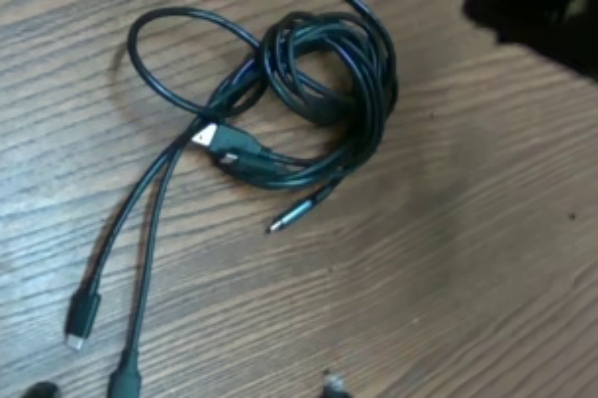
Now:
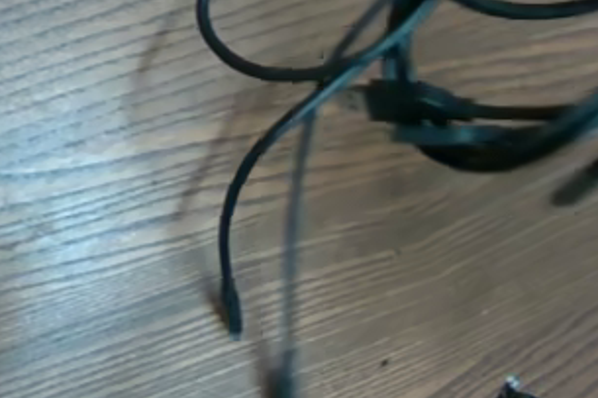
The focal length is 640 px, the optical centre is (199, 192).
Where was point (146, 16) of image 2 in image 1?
[87, 73]
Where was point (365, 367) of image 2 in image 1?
[308, 377]
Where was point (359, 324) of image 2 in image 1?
[300, 338]
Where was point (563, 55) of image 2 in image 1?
[468, 86]
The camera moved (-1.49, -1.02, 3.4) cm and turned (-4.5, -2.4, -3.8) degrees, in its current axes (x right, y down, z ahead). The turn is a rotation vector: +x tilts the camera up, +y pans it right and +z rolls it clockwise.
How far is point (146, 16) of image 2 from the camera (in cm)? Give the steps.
In image 1: (87, 73)
Lens distortion: small
With the camera's turn undone = (87, 73) rotated by (4.5, 2.4, 3.8) degrees = (123, 15)
Shift in x = 123 - 146 = -23 px
Pixels from centre = 123 - 199 = -76 px
Depth = (focal length * move right - pixels from centre * move ahead) / shift = (640 * (-1.49) - (-76) * 3.4) / (-23) = (-953.6 - (-258.4)) / (-23) = -695.2 / (-23) = 30.2 cm
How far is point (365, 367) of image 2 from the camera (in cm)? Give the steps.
In image 1: (308, 377)
Lens distortion: small
With the camera's turn undone = (308, 377) rotated by (4.5, 2.4, 3.8) degrees = (323, 332)
Shift in x = 323 - 365 = -42 px
Pixels from centre = 323 - 199 = 124 px
Depth = (focal length * move right - pixels from centre * move ahead) / shift = (640 * (-1.49) - 124 * 3.4) / (-42) = (-953.6 - 421.6) / (-42) = -1375.2 / (-42) = 32.7 cm
